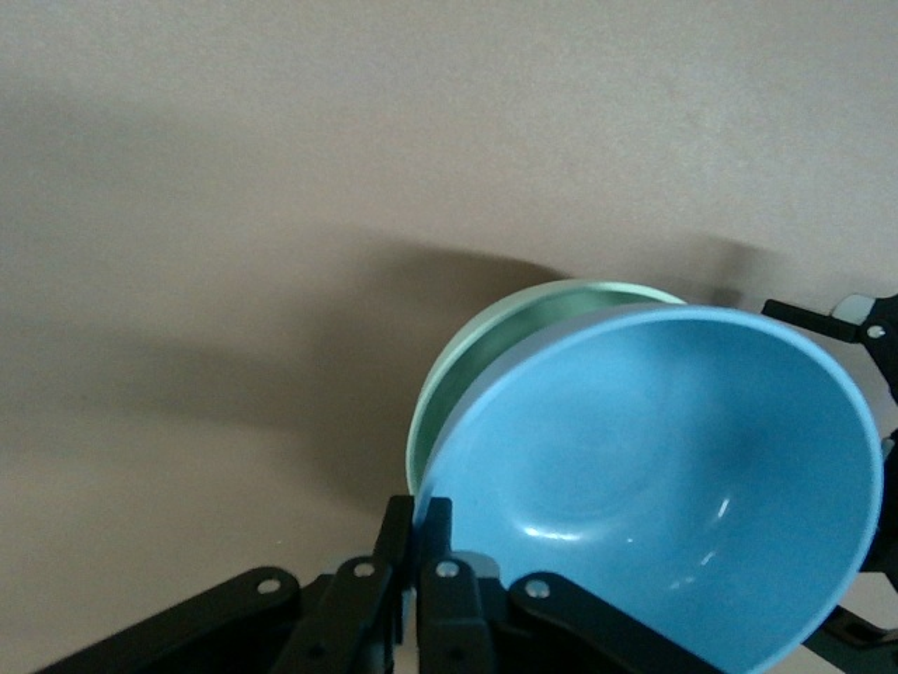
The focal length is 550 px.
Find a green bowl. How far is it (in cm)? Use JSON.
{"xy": [531, 309], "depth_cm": 18.9}
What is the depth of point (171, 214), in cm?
20.7
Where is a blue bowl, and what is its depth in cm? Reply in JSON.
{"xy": [678, 459], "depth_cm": 18.3}
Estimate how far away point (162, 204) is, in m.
0.205
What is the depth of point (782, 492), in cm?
16.5
